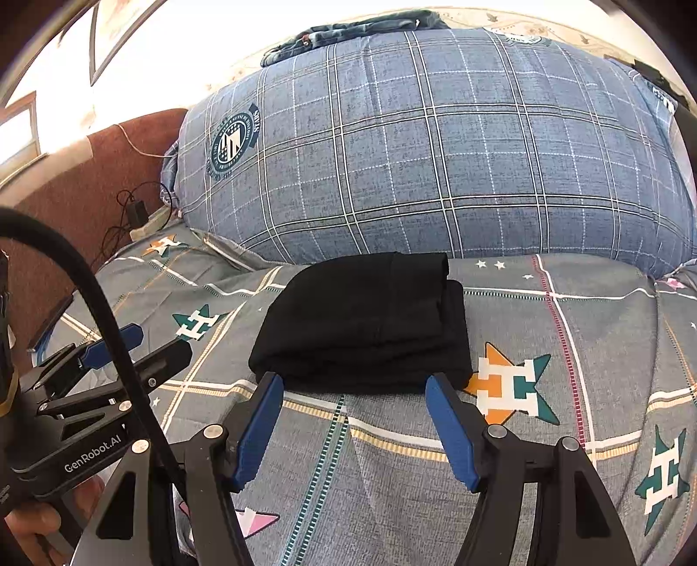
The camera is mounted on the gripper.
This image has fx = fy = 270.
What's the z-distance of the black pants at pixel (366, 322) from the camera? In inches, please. I'd say 8.7 inches.
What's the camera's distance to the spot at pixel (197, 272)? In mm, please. It's roughly 463 millimeters from the lens.
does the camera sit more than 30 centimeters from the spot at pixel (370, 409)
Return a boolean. false
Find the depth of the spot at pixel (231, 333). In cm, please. About 36.1 centimeters.
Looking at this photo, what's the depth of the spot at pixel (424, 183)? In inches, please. Its depth is about 14.5 inches.
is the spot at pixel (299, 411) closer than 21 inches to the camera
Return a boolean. true
